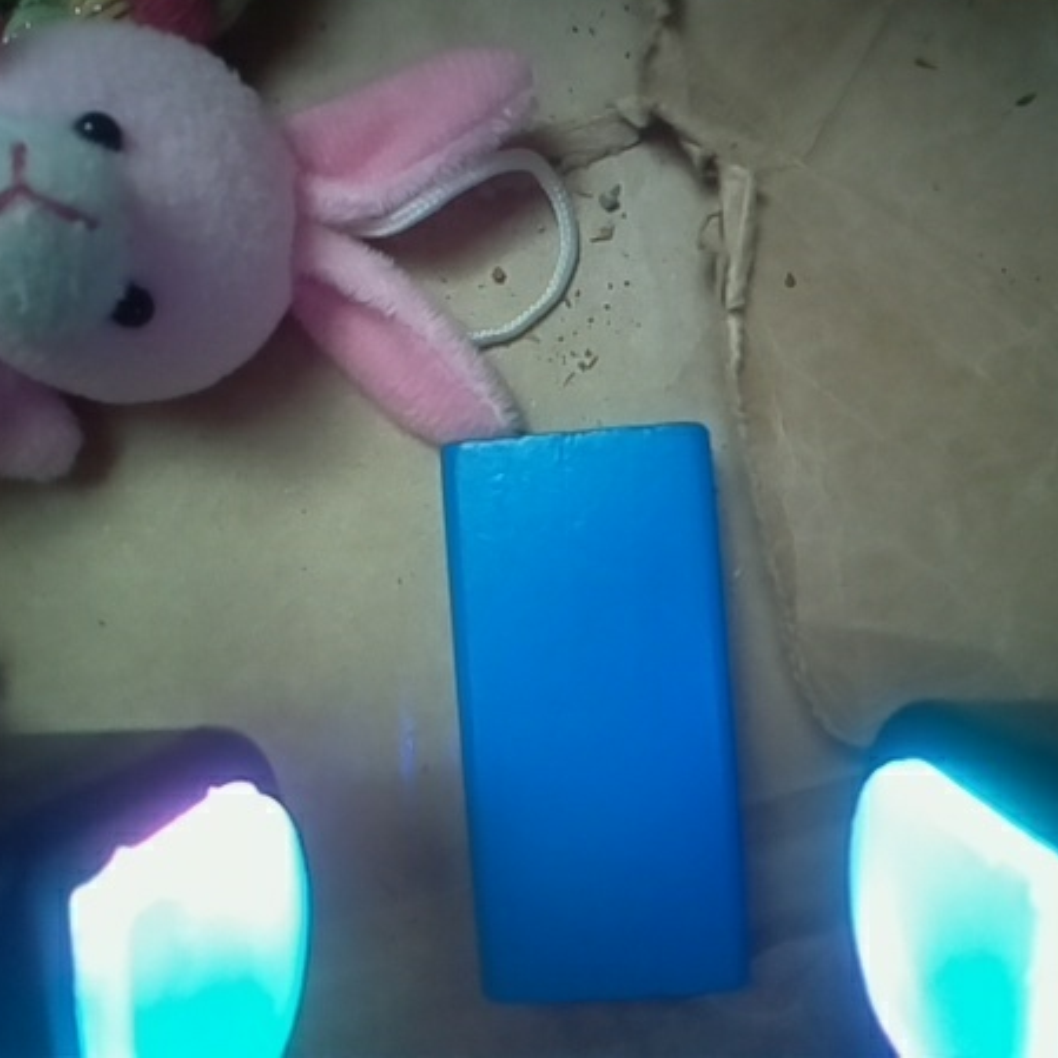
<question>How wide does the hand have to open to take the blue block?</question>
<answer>approx. 2.9 cm</answer>
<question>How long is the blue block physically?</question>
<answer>approx. 6.1 cm</answer>
